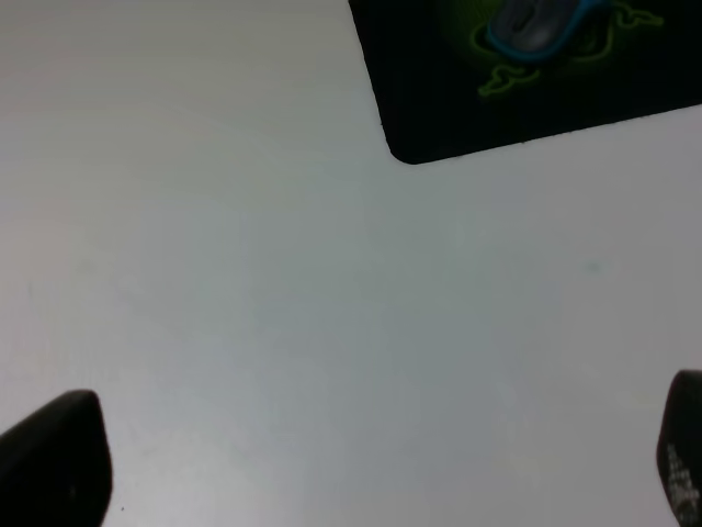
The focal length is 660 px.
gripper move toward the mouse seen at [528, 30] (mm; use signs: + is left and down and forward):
[-120, -44, 402]
